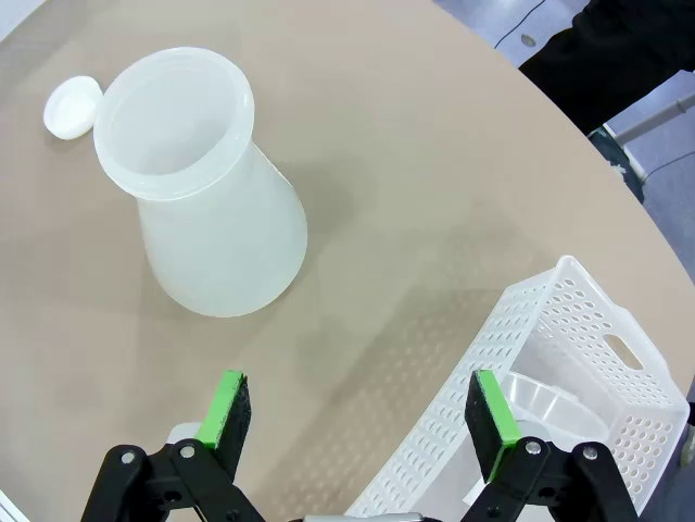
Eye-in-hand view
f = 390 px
> Pixel (566,137): less than 200mm from camera?
no
> what is distance of the flask at (212,218) to the camera
roughly 128mm
> Compute the norm of the vector from the flask at (212,218) to pixel (248,343).
roughly 141mm
